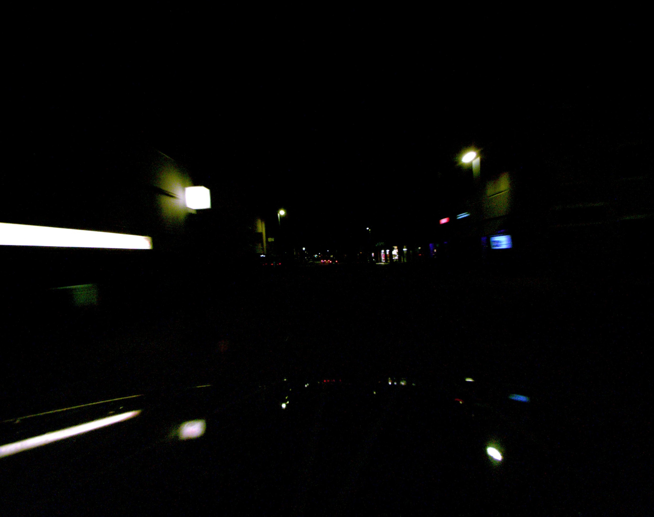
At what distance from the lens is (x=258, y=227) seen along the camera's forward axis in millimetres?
19713

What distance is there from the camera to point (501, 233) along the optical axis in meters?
12.2

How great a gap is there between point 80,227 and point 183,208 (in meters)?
7.99

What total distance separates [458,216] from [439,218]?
3.13m

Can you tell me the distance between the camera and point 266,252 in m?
22.8

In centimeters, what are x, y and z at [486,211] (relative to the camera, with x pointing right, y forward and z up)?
(893, 1299, 279)

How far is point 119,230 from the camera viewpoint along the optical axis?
6299 mm

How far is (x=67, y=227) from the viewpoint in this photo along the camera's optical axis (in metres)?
2.01

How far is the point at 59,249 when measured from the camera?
15.9ft

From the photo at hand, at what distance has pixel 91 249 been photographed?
215 inches

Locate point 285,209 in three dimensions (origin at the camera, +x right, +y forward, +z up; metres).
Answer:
(-8.61, 46.47, 10.46)

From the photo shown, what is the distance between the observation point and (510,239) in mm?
11308

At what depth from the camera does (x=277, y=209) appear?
1216 inches

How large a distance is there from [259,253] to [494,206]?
16606mm

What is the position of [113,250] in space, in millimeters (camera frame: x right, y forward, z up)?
(-5638, 6028, 267)
